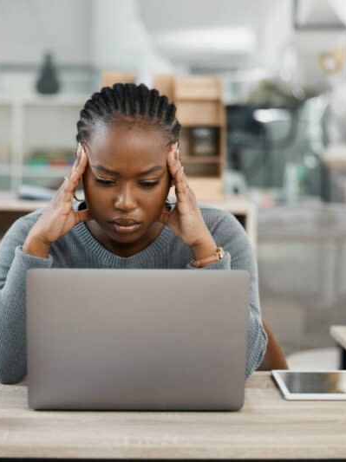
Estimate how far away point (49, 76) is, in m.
4.12
